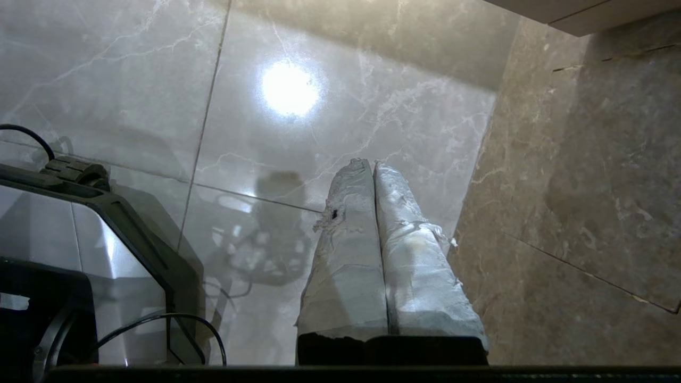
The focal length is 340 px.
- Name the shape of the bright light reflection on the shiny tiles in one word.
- Round
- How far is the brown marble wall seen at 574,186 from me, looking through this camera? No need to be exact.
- 0.49 meters
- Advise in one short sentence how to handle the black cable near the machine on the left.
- Move it gently and avoid snagging or pulling it.
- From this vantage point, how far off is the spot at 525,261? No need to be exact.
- 0.56 meters
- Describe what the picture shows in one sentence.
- Two gripper fingers wrapped in worn, whitish tape point out over a shiny grey marble-look tiled surface, with a brown marble surface on the right and part of a grey and black machine with black cables on the left.
